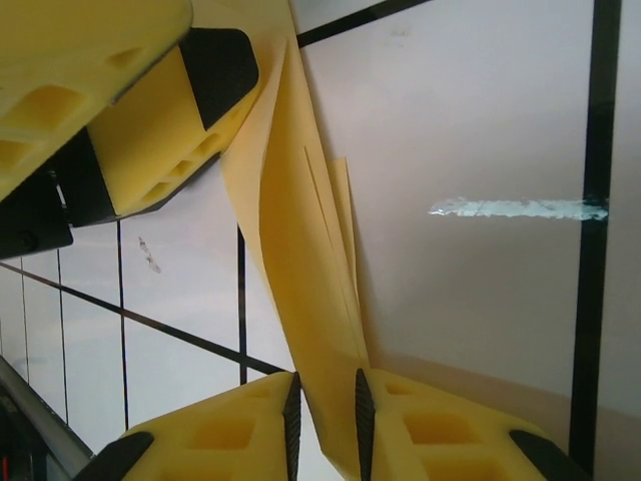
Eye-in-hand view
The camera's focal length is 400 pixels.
<question>How much distance separates the camera from the surface at (370, 30)?</question>
<answer>9.7 cm</answer>
<question>Depth-wise, the surface at (221, 82) or the surface at (450, 225): which comes first?</question>
<answer>the surface at (450, 225)</answer>
<question>From where this photo was taken, how far away is the surface at (424, 61)?</question>
<answer>8.9 cm</answer>
<question>Nearer to camera: the surface at (356, 34), or the surface at (608, 255)?</question>
<answer>the surface at (608, 255)</answer>
<question>I'd like the distance from the camera to the surface at (482, 319).</question>
<answer>8.4 cm</answer>
